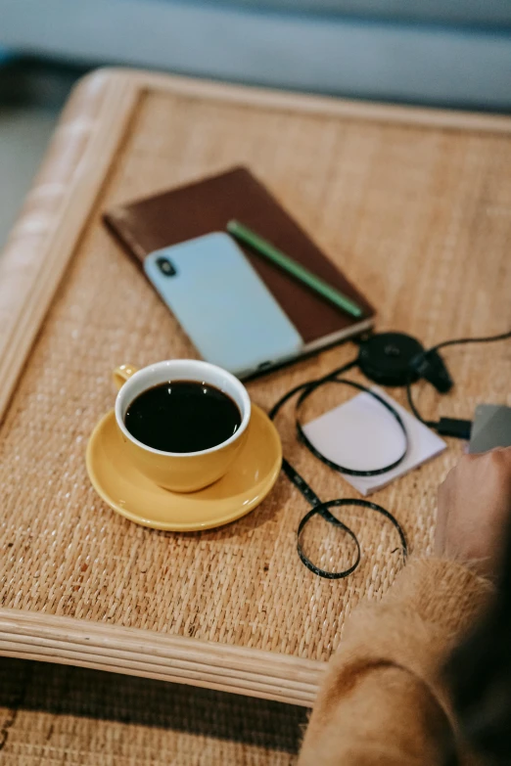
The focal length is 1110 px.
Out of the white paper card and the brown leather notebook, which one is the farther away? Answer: The brown leather notebook
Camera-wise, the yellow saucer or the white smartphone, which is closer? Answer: The yellow saucer
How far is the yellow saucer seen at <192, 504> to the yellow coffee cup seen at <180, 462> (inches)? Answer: 2.0 in
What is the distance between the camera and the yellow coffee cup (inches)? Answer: 27.1 in
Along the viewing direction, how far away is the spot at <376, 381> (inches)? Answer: 32.5 in
